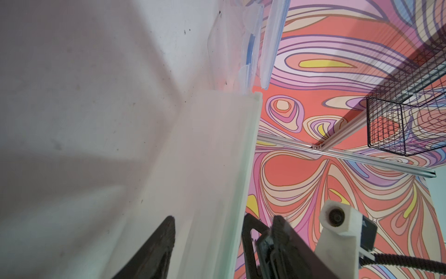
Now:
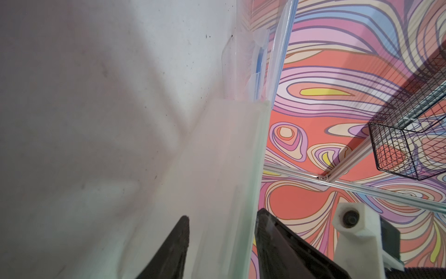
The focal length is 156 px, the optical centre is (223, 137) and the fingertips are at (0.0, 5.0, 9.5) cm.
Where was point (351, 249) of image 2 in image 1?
[333, 242]
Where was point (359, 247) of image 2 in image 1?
[340, 242]
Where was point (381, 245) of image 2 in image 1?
[359, 243]
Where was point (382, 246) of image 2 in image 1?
[360, 243]
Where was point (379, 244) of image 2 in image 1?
[358, 242]
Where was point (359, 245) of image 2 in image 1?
[340, 240]
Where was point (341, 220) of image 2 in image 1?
[327, 216]
